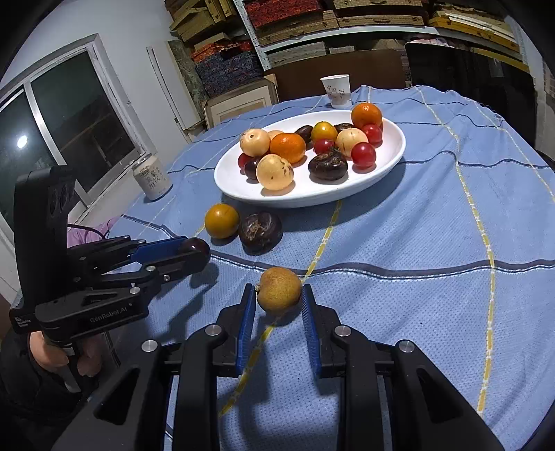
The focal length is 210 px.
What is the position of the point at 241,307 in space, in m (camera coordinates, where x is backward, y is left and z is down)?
(-0.098, 0.018, 0.034)

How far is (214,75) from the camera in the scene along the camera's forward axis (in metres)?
1.300

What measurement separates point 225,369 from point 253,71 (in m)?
1.701

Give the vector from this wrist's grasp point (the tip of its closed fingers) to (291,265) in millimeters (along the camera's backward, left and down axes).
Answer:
(-49, -10, -13)

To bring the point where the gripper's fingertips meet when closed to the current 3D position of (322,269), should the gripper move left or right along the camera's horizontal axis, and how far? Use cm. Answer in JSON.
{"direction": "right", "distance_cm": 3.2}

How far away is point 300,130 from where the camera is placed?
0.922 ft

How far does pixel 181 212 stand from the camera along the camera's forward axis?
30.2cm

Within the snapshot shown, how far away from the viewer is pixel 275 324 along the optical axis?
0.141 m

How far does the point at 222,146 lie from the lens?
48.2 centimetres

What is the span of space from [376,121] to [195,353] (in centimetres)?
31.5

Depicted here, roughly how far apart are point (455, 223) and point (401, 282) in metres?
0.084

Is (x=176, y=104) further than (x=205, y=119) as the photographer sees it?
No

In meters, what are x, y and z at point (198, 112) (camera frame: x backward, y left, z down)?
(-1.452, 0.656, -1.017)

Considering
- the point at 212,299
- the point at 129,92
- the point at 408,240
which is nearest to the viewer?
the point at 408,240

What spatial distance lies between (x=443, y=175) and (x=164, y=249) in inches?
11.70

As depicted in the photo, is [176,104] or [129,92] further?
[176,104]

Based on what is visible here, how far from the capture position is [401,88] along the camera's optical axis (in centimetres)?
88.5

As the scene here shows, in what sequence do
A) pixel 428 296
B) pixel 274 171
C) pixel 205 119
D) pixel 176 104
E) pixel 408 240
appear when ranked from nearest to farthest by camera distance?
1. pixel 428 296
2. pixel 408 240
3. pixel 274 171
4. pixel 176 104
5. pixel 205 119

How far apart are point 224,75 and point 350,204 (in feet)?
5.637

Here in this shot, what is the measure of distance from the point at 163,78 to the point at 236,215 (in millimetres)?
1661

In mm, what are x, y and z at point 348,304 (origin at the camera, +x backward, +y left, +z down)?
(-135, -47, 46)

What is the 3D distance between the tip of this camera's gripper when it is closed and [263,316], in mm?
32

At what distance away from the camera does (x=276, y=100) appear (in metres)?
1.208

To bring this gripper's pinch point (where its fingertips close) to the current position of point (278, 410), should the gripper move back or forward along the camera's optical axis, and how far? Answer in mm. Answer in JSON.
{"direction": "back", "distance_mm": 32}

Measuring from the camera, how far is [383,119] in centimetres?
25.0

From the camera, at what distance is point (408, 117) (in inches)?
12.50

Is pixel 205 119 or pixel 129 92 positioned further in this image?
pixel 205 119
